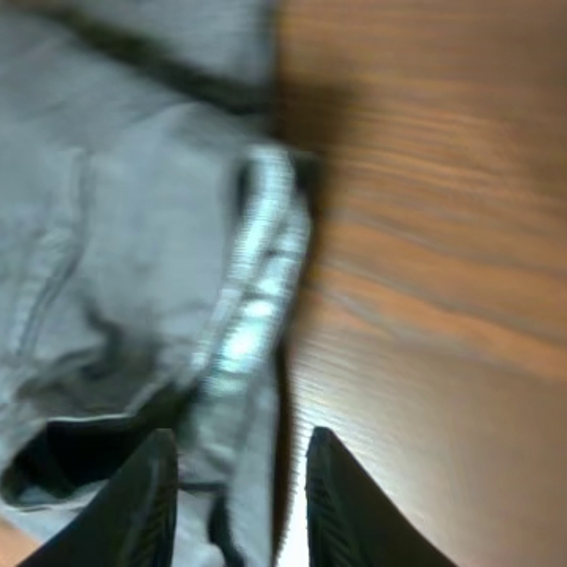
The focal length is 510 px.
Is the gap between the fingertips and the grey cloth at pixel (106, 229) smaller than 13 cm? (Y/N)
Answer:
N.
